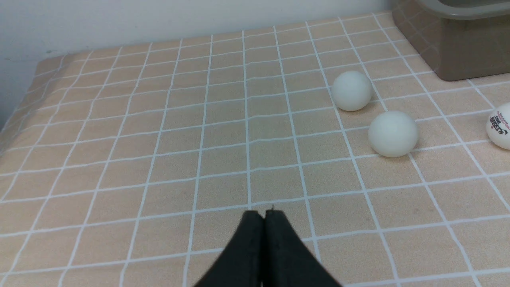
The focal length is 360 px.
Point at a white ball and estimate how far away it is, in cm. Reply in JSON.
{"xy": [393, 126], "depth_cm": 29.7}
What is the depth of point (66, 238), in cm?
30.0
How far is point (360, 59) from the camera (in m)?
0.442
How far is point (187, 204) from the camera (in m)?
0.309
